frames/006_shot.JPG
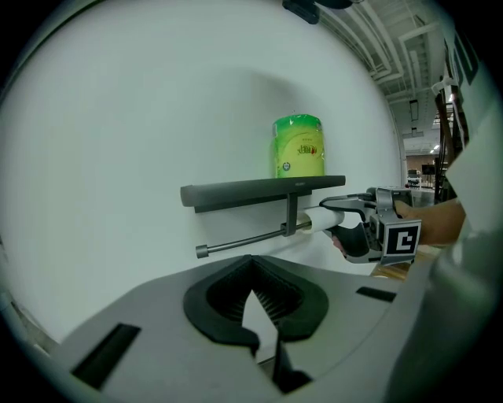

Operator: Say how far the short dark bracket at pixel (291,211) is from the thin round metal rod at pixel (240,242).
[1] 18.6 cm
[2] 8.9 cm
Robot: 2
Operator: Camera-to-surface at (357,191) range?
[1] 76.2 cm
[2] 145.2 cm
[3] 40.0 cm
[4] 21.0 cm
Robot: 3
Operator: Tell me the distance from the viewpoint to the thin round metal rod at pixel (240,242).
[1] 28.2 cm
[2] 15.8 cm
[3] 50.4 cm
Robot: 2
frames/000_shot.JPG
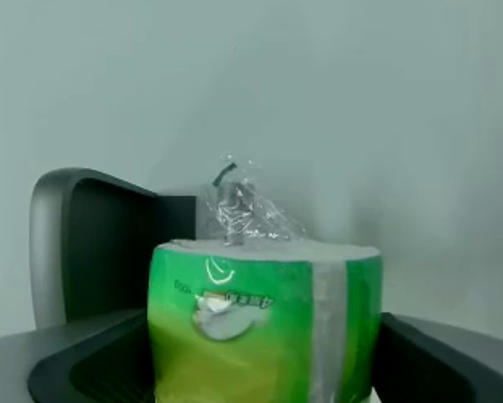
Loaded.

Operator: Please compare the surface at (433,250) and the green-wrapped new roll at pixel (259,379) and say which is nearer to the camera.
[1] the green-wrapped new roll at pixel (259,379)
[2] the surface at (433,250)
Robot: 1
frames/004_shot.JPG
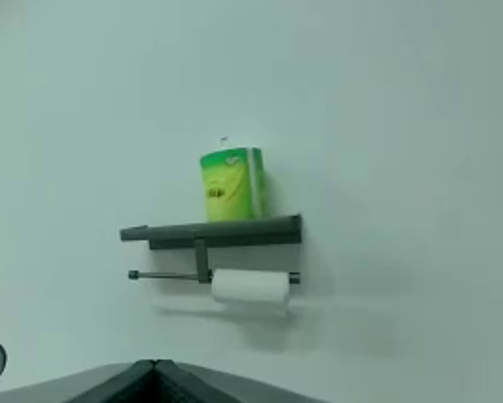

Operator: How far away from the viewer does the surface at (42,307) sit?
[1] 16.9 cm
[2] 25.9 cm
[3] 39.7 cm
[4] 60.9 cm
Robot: 4
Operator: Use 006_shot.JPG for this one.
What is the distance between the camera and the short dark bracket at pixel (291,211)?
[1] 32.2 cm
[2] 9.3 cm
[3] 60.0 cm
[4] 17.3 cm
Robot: 4
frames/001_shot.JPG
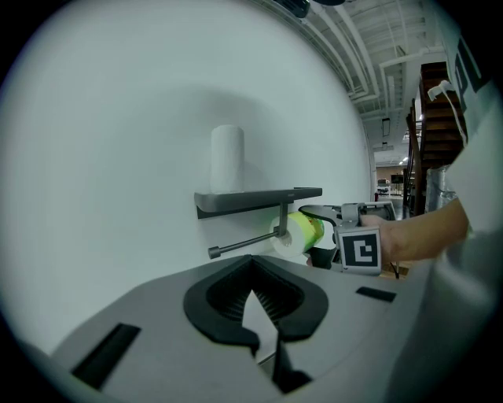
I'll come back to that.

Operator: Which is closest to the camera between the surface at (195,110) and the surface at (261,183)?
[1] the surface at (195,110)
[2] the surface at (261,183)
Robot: 1
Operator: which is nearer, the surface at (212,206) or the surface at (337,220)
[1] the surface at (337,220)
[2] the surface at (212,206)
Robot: 2
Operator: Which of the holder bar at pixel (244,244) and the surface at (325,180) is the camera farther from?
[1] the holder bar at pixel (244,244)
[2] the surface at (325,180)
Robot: 2
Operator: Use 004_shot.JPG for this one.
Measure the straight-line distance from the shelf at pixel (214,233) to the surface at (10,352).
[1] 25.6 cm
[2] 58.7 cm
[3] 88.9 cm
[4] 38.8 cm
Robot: 3
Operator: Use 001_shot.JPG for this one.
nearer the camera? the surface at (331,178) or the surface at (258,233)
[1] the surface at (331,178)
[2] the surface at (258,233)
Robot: 2
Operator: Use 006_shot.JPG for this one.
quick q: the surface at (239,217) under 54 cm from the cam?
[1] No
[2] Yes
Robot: 2
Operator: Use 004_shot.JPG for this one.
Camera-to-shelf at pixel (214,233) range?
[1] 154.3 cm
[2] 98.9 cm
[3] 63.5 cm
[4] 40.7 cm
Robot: 4
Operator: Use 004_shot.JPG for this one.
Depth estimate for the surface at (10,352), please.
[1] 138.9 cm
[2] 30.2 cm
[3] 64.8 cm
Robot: 3
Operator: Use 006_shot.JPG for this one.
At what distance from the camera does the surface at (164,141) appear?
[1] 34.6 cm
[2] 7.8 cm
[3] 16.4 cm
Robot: 3
